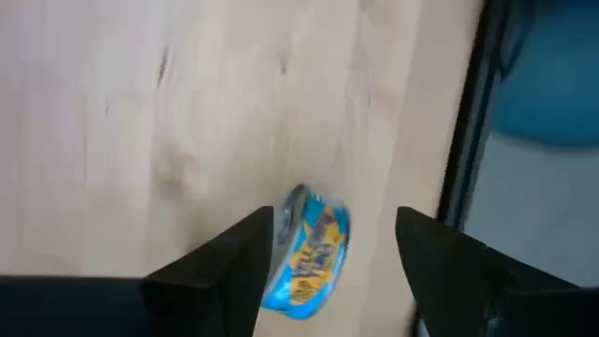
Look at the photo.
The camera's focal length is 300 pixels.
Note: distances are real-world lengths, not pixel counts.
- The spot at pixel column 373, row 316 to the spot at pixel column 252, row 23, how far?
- Approximately 0.265 meters.
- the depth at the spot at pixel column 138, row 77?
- The depth is 0.222 meters.
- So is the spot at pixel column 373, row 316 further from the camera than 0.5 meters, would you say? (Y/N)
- N
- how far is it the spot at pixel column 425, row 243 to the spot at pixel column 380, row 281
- Close to 0.202 meters.
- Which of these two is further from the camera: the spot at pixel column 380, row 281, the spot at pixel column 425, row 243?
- The spot at pixel column 380, row 281 is the more distant one.
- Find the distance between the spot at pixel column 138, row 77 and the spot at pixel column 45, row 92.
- Best guess: 0.068 meters.
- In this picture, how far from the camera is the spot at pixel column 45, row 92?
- The depth is 0.219 meters.
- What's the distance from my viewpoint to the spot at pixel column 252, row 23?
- That's 0.222 meters.
